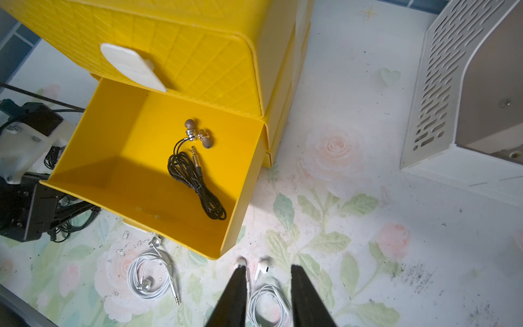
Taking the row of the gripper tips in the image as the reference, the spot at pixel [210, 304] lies below it.
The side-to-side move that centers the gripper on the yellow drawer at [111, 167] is 19.5cm to the left.
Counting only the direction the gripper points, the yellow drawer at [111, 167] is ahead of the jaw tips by 14.5cm.
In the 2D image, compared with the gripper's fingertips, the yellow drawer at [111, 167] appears higher.
